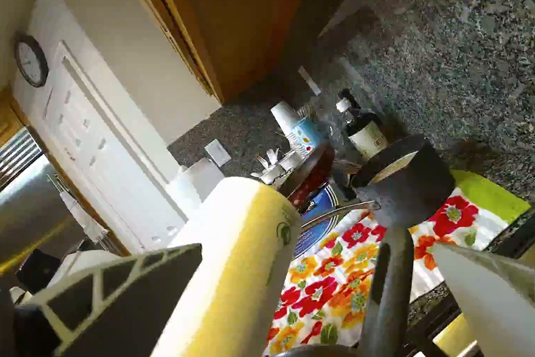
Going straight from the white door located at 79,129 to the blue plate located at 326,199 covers 1.723 metres.
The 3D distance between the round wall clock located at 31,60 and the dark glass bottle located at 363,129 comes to 1.973 metres.
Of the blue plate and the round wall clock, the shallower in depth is the blue plate.
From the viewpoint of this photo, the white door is 1.755 metres away.
